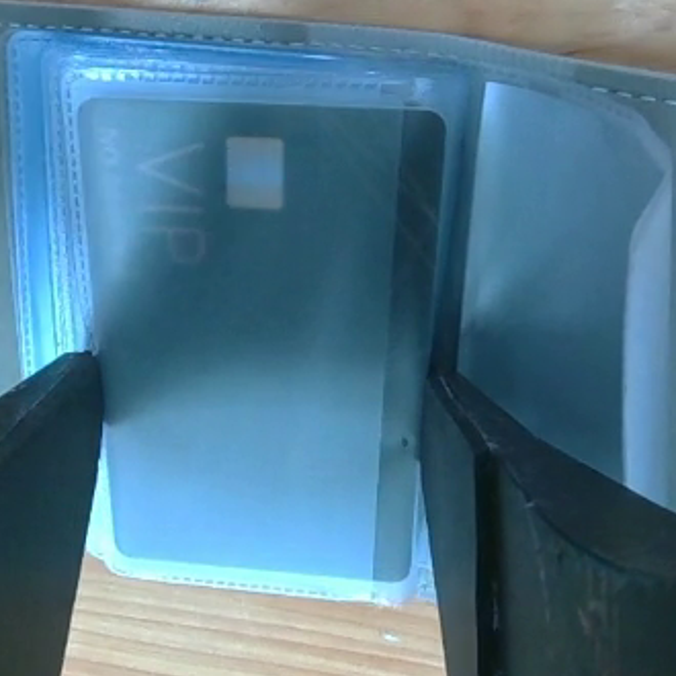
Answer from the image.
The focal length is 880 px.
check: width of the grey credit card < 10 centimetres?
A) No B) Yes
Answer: B
